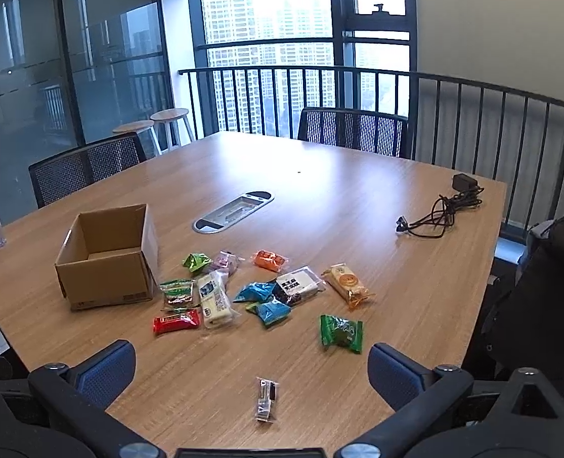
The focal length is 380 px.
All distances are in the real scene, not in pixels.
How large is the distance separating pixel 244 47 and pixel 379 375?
9.580ft

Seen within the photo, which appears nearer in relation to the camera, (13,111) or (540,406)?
(540,406)

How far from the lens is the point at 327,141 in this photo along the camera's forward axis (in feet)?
5.06

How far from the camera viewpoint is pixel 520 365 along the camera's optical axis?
0.64 metres

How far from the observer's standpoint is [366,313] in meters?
0.58

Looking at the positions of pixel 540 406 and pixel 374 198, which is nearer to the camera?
pixel 540 406

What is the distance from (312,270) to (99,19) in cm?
255.4

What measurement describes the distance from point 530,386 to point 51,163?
1.46 meters

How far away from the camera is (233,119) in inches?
107.13

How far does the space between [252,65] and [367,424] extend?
95.04 inches

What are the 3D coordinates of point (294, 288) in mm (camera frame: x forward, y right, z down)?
(615, 21, 97)

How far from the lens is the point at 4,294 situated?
63.4cm

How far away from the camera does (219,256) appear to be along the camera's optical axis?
70.2 cm

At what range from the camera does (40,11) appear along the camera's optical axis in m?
1.79

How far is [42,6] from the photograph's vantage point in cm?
179.6

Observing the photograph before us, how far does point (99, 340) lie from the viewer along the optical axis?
530mm

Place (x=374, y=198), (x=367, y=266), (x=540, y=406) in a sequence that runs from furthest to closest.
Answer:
(x=374, y=198) > (x=367, y=266) > (x=540, y=406)

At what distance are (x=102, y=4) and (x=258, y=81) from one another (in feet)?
4.27

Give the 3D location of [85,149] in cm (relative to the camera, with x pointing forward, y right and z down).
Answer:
(128.7, -74.4, -31.5)

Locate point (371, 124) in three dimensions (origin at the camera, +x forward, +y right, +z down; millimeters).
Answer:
(1414, 352, -409)

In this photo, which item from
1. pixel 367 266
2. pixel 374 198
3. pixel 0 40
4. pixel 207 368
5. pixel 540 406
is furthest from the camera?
pixel 0 40

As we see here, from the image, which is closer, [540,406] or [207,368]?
[540,406]

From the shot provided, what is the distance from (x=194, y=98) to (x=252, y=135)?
161.3cm
